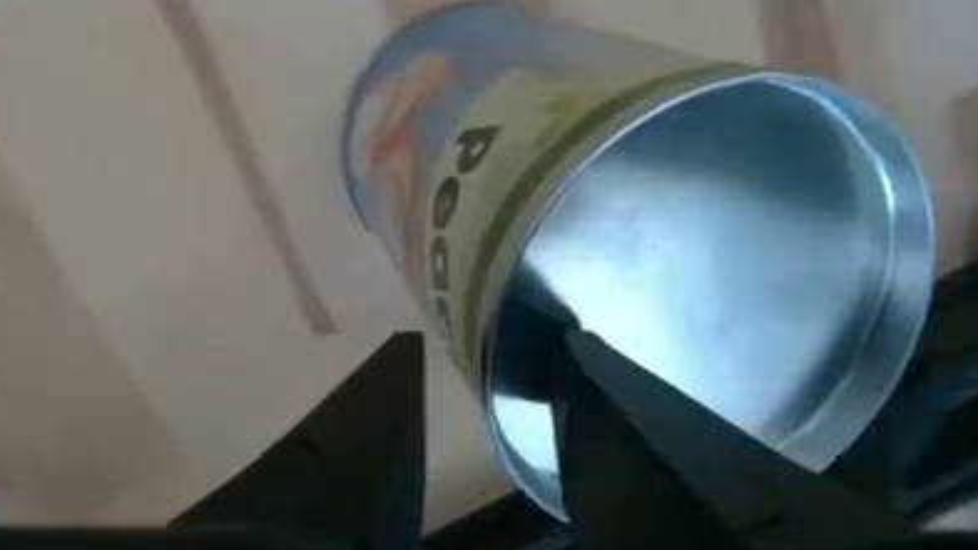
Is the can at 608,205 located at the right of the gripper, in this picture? Yes.
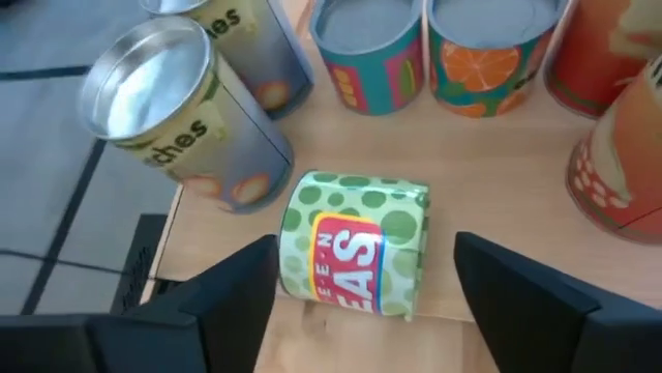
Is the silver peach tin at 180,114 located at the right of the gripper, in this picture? No.
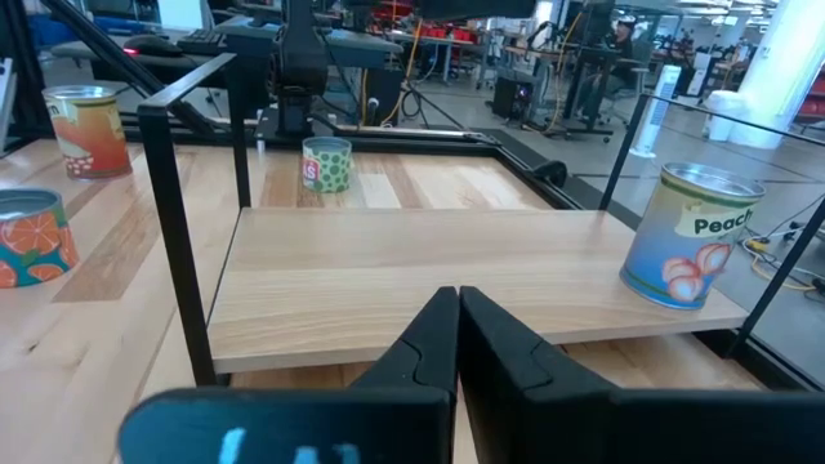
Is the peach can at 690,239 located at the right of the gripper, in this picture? Yes.
